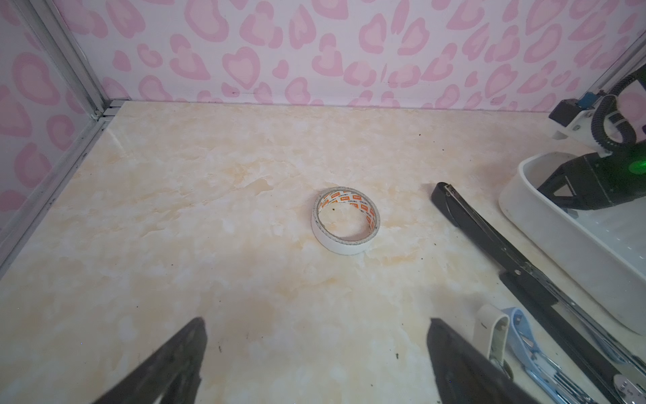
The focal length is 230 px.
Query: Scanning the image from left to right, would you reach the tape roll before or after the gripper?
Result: After
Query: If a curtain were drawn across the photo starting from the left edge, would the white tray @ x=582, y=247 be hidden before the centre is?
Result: No
